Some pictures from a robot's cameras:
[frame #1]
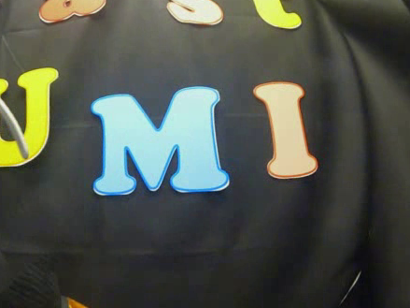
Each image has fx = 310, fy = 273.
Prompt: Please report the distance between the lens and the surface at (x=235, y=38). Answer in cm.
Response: I'd estimate 86.0 cm.

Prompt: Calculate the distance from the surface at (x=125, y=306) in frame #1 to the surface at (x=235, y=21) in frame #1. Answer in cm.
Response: Around 96.9 cm.

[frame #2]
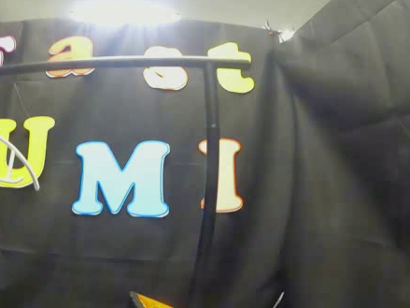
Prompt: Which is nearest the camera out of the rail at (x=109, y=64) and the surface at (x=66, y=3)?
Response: That would be the rail at (x=109, y=64).

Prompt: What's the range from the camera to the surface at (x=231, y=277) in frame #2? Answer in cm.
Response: Looks like 103.8 cm.

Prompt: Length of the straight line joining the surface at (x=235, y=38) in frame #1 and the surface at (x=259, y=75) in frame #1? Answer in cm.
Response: Straight line: 14.2 cm.

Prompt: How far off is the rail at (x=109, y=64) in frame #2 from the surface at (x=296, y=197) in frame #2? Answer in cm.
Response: About 91.3 cm, straight-line.

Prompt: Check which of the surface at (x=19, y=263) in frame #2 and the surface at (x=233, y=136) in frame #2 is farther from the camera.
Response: It's the surface at (x=233, y=136) in frame #2.

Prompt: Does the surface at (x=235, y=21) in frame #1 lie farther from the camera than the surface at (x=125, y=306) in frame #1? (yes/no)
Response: Yes.

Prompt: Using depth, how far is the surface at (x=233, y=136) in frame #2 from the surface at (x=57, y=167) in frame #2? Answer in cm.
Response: Straight line: 67.2 cm.

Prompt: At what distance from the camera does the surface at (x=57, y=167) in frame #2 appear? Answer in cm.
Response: The depth is 95.5 cm.

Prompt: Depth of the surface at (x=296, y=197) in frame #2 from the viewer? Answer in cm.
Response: 109.3 cm from the camera.

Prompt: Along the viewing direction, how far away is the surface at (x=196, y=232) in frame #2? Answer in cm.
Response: I'd estimate 103.7 cm.

